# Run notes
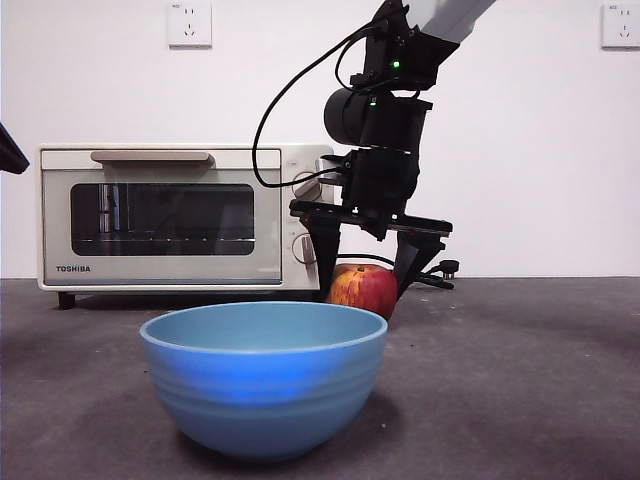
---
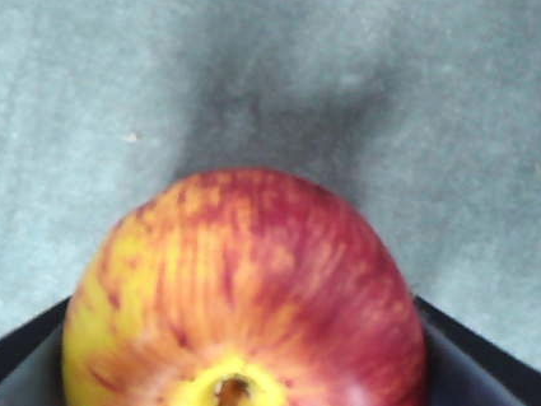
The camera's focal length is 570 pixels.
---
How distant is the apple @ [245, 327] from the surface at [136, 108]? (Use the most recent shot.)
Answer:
Roughly 84 mm.
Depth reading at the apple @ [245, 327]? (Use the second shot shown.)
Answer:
Roughly 89 mm.
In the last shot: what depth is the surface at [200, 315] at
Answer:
Roughly 88 mm.
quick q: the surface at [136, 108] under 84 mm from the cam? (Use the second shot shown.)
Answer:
No.
